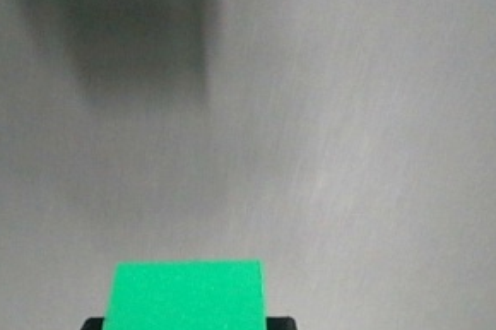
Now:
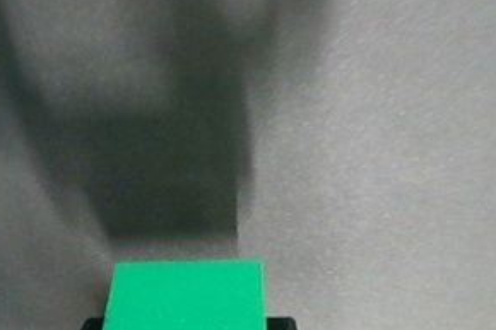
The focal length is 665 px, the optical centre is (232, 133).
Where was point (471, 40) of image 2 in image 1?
out of view
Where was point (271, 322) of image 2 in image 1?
on the gripper
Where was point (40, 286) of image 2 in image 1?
out of view
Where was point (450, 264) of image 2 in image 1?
out of view
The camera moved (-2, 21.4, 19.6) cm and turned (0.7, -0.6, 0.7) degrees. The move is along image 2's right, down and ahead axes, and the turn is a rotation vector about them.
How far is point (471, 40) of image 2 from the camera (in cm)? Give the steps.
Match in image 1: out of view, so can't triangulate
Depth by eye ≈ 14.9 cm
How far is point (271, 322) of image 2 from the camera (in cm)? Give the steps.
Match in image 1: it moves with the camera, so can't triangulate
Depth by eye ≈ 16.0 cm
